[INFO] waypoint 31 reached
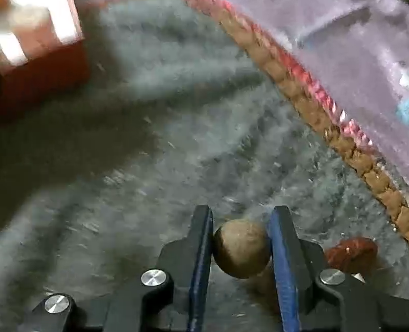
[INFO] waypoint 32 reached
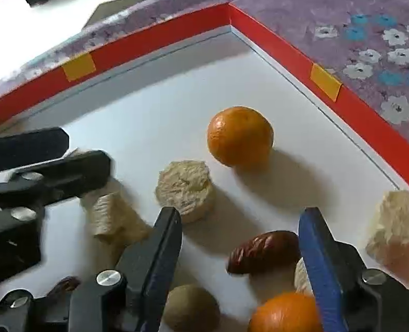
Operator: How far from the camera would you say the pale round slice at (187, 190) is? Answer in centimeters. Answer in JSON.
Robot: {"estimate_cm": 14.6}
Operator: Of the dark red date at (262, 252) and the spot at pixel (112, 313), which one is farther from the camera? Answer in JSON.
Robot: {"estimate": "dark red date at (262, 252)"}
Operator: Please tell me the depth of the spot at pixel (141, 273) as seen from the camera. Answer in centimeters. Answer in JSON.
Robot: {"estimate_cm": 8.2}
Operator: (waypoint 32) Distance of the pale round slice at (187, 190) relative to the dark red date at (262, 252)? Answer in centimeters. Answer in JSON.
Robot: {"estimate_cm": 4.4}
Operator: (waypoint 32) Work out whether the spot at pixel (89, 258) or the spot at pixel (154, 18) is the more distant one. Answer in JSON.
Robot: {"estimate": "spot at pixel (154, 18)"}
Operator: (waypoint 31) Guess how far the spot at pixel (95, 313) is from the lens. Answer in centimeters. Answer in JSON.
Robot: {"estimate_cm": 7.4}
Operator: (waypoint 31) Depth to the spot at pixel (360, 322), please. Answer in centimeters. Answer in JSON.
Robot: {"estimate_cm": 6.1}
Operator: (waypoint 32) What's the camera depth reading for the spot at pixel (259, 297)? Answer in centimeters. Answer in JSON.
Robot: {"estimate_cm": 12.8}
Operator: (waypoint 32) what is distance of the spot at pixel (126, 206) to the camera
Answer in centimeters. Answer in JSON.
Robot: {"estimate_cm": 14.8}
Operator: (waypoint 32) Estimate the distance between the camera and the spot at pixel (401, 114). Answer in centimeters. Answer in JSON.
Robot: {"estimate_cm": 17.7}
